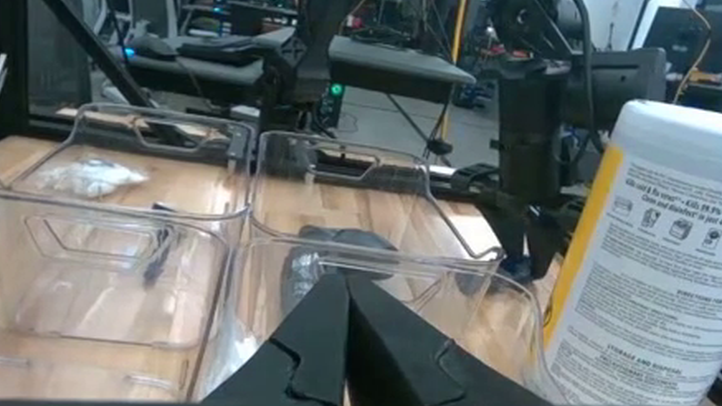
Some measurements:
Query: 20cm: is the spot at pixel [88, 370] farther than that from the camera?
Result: Yes.
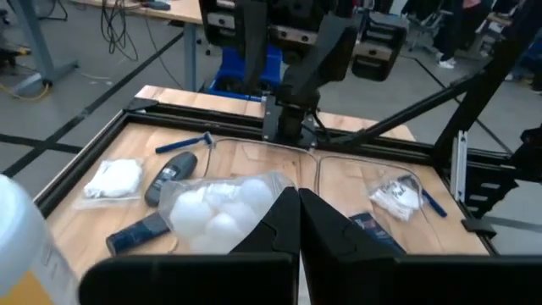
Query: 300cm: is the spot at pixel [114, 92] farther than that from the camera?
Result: No.
